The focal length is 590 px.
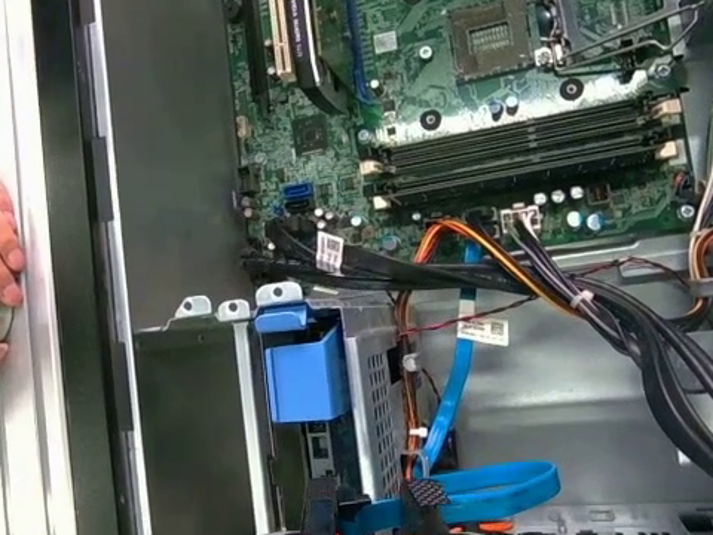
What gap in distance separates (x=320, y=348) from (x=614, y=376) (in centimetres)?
19.4

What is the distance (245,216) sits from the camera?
35.3 cm

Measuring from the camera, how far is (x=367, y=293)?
0.278 m

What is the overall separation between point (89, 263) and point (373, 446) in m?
0.121

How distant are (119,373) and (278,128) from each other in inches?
7.89

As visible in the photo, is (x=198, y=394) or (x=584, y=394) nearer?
(x=198, y=394)

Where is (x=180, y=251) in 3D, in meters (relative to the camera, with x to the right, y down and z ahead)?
(-0.081, -0.007, 0.267)

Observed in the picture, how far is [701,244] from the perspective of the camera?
0.278 m

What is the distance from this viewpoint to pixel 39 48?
0.713 feet

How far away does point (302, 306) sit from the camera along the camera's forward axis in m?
0.204

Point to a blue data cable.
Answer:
(484, 486)

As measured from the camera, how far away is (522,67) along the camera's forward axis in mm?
321

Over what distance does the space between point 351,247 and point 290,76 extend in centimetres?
13.7

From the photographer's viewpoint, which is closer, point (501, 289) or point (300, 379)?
point (300, 379)

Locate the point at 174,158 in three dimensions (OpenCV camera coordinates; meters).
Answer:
(-0.085, -0.051, 0.274)

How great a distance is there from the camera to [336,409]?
0.201 meters

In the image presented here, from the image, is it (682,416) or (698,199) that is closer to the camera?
(682,416)

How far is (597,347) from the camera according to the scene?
1.058 ft
